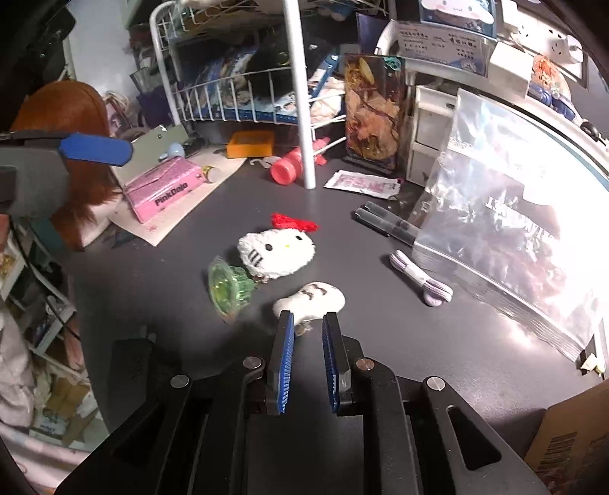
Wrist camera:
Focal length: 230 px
Query: From where the camera stands, is the fluffy white plush @ (273, 253) or the pink box closer? Answer in JSON.
Result: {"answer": "fluffy white plush"}
Query: How far is the red bow from me, looking through this camera? Answer in inches. Answer in JSON.
Result: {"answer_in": 7.3}
Query: how long is the fluffy white plush @ (273, 253) actually, not in the image
Answer in inches. Answer in JSON.
Result: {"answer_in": 2.2}
